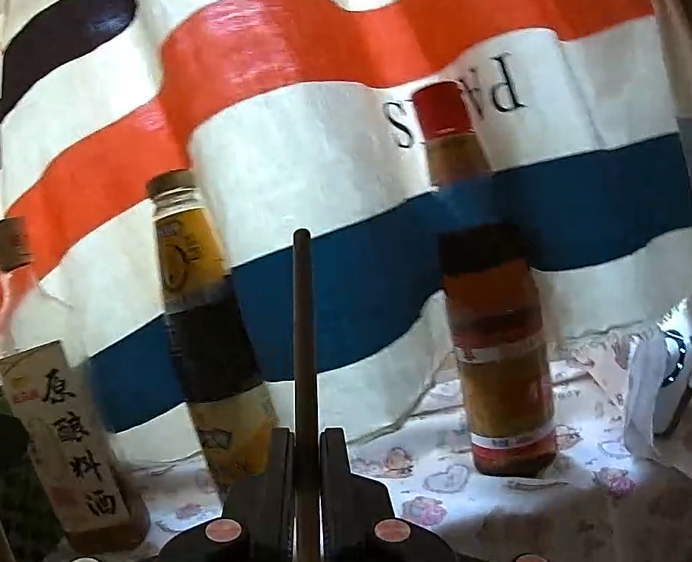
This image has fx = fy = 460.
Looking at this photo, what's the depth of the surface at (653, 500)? Depth: 214 millimeters.
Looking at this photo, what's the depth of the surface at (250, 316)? Depth: 236 millimeters.
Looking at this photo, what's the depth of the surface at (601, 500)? Depth: 223 millimeters.
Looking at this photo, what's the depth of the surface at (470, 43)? Depth: 243 millimeters.
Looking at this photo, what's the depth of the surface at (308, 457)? Depth: 110 millimeters.
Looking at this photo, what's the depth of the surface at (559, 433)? Depth: 301 millimeters.
